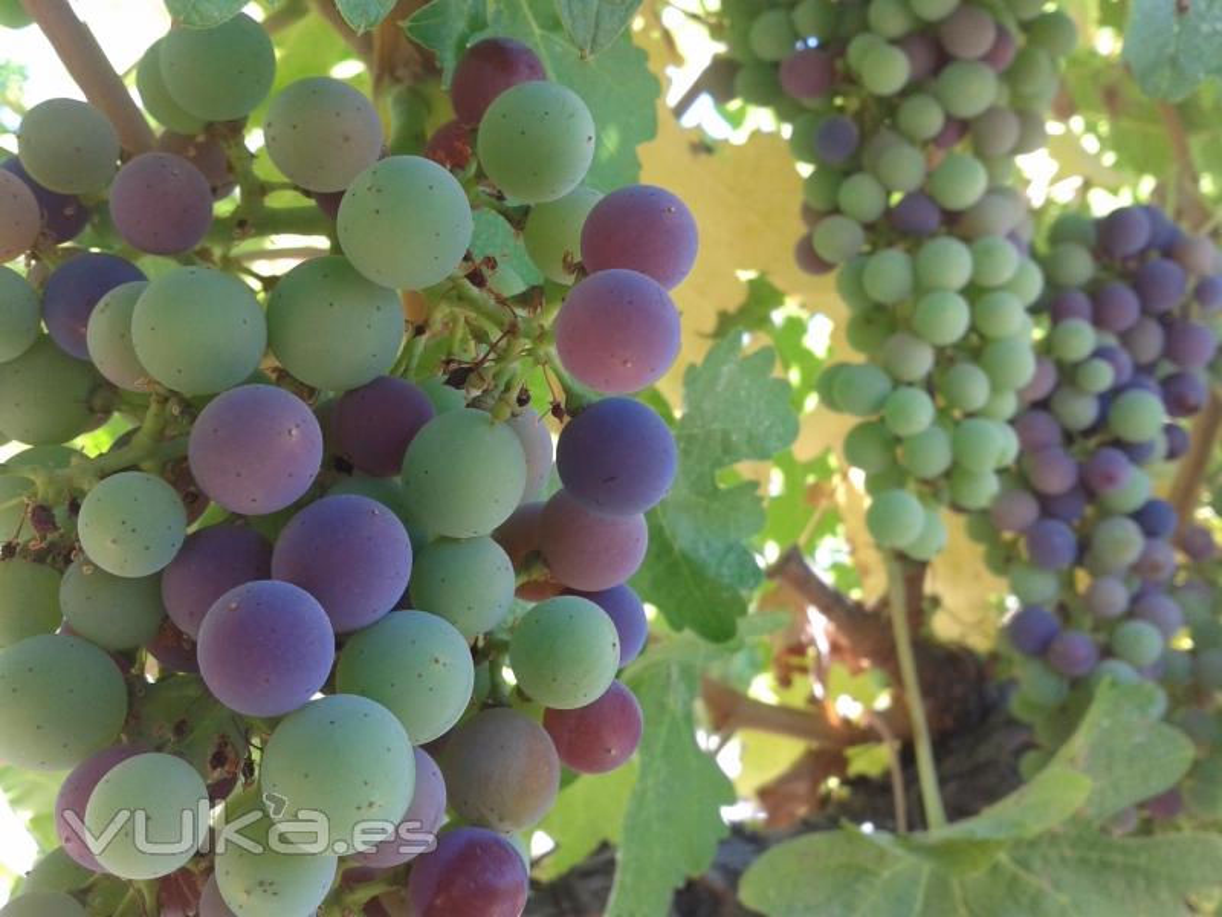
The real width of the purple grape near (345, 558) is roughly 14 mm.
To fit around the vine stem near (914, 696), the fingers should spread 3 mm.
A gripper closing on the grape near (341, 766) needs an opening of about 15 mm.
